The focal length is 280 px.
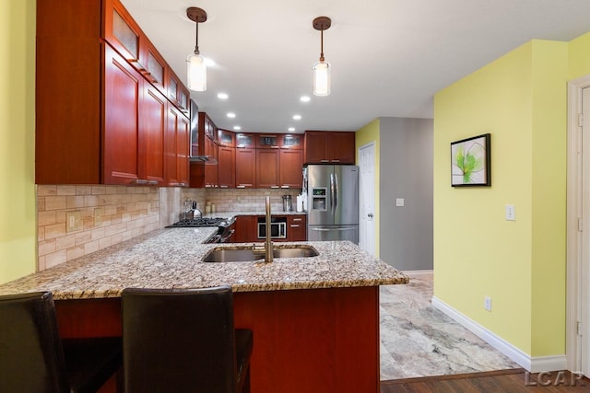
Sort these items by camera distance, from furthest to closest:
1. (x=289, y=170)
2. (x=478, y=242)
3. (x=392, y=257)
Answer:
(x=289, y=170)
(x=392, y=257)
(x=478, y=242)

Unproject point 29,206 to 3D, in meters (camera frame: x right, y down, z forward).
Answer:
(-1.29, 0.05, 1.39)

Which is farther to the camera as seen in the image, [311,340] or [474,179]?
[474,179]

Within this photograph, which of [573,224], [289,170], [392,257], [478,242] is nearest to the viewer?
[573,224]

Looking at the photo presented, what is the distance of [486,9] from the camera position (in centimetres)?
168

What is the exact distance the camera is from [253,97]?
3.23 metres

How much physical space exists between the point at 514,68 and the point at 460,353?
7.33ft

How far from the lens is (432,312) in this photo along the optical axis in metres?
2.99

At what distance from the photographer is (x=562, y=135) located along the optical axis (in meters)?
2.02

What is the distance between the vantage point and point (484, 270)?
7.96 ft

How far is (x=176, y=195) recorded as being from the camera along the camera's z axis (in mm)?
3791

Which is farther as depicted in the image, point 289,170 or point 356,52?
point 289,170

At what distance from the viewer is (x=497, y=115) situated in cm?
229

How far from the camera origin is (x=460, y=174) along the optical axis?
8.79 ft

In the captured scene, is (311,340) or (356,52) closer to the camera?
(311,340)

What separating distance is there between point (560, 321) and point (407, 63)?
2251 mm

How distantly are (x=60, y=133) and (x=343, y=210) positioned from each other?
160 inches

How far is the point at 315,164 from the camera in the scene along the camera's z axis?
16.6 feet

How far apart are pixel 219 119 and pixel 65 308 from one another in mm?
3457

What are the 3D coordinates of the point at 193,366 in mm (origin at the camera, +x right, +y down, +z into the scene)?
(-335, 561, 936)

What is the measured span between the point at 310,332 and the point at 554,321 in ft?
6.23

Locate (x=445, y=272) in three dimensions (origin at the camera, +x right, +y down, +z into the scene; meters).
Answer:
(1.57, 0.80, 2.96)

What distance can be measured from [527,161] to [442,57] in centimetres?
102
